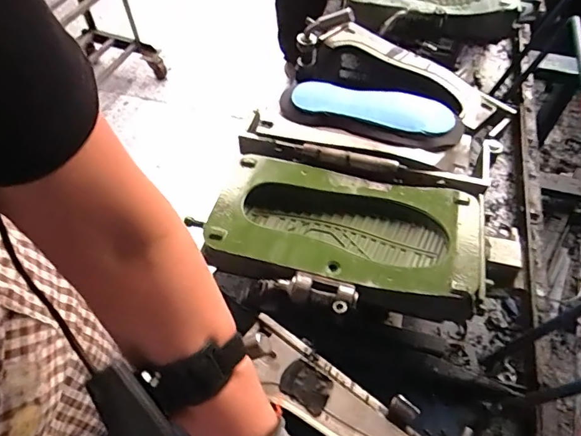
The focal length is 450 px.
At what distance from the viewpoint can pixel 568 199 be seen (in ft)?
4.981

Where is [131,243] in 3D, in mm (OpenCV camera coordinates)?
(-106, 17, 308)

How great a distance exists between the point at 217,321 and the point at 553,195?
1.530 metres

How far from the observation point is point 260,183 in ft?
2.053

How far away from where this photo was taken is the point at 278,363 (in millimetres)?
485

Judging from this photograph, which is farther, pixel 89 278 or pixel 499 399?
pixel 499 399

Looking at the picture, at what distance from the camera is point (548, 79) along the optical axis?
1.184m

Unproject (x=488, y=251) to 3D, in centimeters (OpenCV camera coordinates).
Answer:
(24.7, 4.2, 55.2)

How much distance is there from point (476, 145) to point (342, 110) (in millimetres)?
349

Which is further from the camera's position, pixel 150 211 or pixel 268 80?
pixel 268 80

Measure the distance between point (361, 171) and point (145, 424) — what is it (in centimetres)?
43.2

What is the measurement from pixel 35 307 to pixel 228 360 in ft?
0.619

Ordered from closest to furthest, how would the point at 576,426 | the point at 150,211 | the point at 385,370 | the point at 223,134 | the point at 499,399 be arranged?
the point at 150,211
the point at 499,399
the point at 385,370
the point at 576,426
the point at 223,134

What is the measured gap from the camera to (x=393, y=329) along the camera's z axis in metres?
0.659

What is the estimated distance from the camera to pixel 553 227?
4.938ft

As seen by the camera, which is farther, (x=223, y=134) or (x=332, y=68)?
(x=223, y=134)

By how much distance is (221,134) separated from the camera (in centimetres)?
188.8

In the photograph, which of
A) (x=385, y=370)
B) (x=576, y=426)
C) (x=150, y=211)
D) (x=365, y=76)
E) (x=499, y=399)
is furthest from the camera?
(x=576, y=426)

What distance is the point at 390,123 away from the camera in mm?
657

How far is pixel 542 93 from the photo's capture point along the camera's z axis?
1254mm

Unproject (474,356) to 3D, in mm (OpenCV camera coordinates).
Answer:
(267, 201, 644)

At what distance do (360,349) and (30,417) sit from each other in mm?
401

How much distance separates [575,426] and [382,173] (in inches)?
40.92
